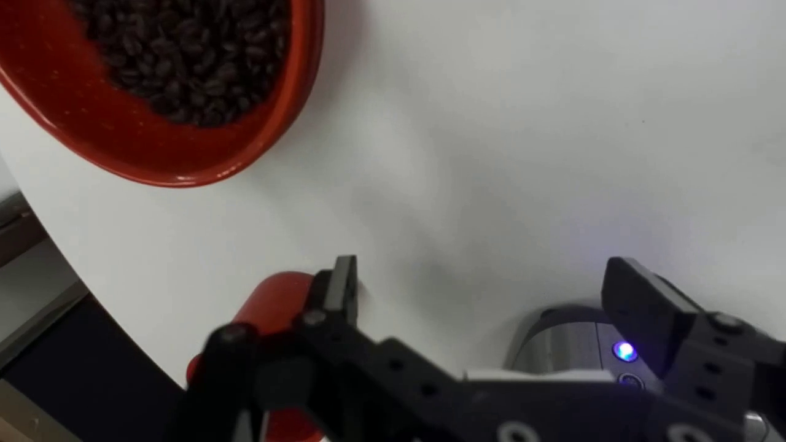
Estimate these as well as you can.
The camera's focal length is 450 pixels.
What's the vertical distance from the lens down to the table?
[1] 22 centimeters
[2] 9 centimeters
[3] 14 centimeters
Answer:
1
